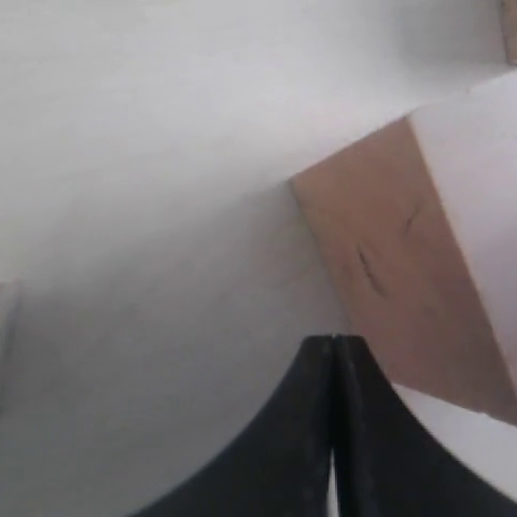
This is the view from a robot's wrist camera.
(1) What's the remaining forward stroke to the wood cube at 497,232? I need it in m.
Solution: 0.005m
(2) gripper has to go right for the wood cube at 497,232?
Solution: Yes
